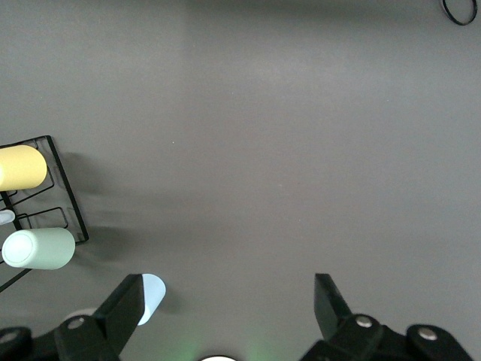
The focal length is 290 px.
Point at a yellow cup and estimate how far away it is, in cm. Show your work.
Location: (20, 166)
Edge pixels: (24, 145), (24, 189)
Apparent span = 189 - 145 = 44 px
Actual span ~ 7.3 cm
Depth = focal length * actual span / apparent span = 290 * 7.3 / 44 = 48.1 cm
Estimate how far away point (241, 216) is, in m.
0.605
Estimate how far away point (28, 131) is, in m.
0.559
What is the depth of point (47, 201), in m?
0.592
